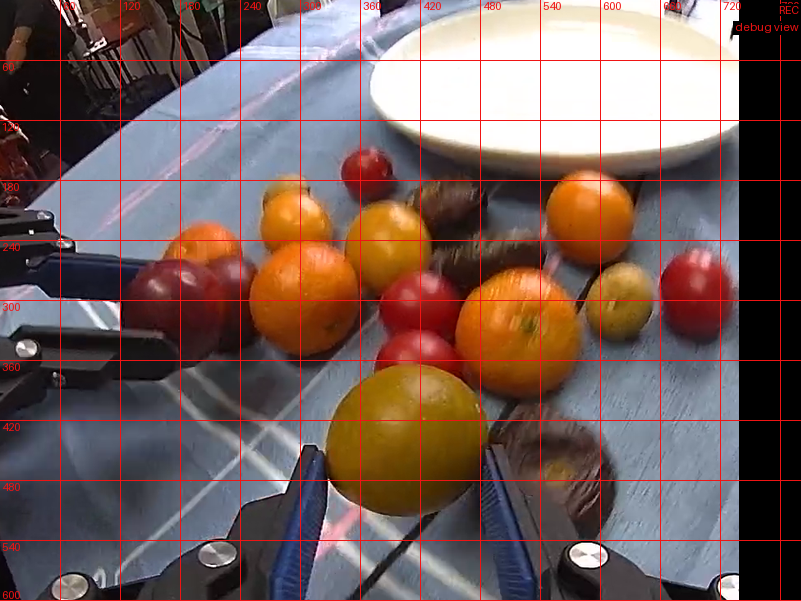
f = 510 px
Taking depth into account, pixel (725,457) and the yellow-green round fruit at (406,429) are 11 cm apart.
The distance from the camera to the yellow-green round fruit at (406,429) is 11 cm.
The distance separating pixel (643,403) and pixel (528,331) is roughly 5 cm.
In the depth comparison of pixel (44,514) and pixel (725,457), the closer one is pixel (725,457).
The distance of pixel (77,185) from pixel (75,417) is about 32 cm.
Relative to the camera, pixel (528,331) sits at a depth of 16 cm.
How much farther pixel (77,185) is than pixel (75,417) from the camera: 22 cm.
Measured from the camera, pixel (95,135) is 301 cm away.
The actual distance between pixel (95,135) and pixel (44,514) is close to 357 cm.
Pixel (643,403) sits 15 cm from the camera.
